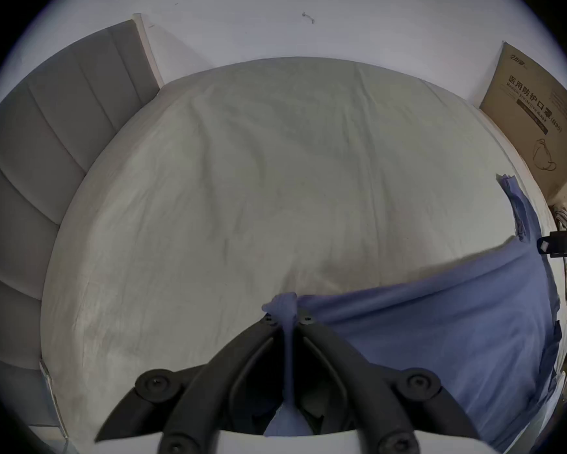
From point 349,260, how far is point 414,288 (cm)?
Answer: They're about 6.3 centimeters apart.
Point 362,324 and point 259,170: distance (cm)?
Answer: Approximately 17.4 centimeters.
I need to know which of point 259,170 and point 362,324 is farther from the camera.
Answer: Point 259,170, by depth.
If I'm looking through this camera, how far away is point 414,288 (cm)?
Answer: That's 12.2 centimeters.
I'm trying to figure out if point 263,112 or point 349,260 is closer to the camera. Which?
Answer: The nearer one is point 349,260.
